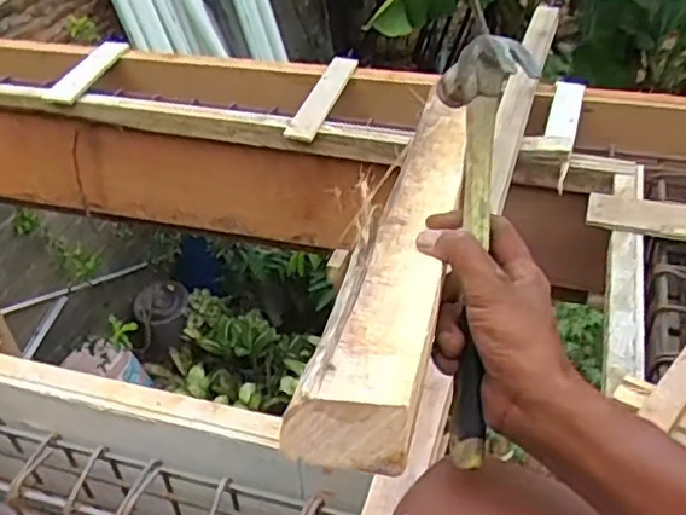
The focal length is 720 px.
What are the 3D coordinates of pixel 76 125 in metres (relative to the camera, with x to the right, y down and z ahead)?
(-0.623, -0.310, 1.684)

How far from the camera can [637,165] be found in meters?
1.464

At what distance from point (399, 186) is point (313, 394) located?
0.321 metres

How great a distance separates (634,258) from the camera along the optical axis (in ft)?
4.062

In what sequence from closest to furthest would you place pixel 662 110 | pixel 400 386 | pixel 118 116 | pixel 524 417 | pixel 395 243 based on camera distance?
pixel 400 386 → pixel 524 417 → pixel 395 243 → pixel 662 110 → pixel 118 116

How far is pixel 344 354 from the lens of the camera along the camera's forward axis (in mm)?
339

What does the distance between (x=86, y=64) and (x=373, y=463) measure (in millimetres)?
1667

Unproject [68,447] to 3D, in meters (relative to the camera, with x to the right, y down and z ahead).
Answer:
(-0.387, 0.268, 1.012)

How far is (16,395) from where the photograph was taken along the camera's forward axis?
3.433ft

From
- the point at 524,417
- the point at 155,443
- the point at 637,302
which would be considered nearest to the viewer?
the point at 524,417

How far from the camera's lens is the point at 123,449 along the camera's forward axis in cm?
103.5

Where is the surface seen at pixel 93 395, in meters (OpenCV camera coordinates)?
(-0.351, 0.194, 1.011)

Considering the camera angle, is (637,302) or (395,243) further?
(637,302)

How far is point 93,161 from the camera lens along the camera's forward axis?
69.03 inches

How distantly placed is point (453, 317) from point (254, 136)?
3.842 feet

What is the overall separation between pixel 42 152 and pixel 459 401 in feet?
5.258

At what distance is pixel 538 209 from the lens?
5.071ft

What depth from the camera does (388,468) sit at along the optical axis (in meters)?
0.314

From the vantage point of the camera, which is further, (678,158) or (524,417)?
(678,158)

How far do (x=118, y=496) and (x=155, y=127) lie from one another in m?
0.845

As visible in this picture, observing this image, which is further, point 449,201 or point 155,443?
point 155,443

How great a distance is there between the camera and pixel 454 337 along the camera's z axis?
0.456 meters

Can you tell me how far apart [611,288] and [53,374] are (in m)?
0.865
